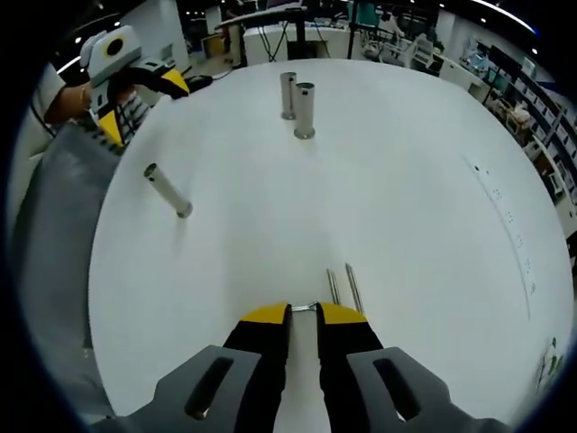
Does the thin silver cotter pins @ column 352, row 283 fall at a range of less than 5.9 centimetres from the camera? no
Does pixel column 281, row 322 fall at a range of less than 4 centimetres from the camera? no
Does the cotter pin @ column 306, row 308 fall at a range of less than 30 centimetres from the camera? yes
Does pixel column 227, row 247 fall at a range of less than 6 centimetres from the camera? no
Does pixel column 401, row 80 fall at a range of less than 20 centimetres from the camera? no
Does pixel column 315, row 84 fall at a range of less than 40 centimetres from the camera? yes
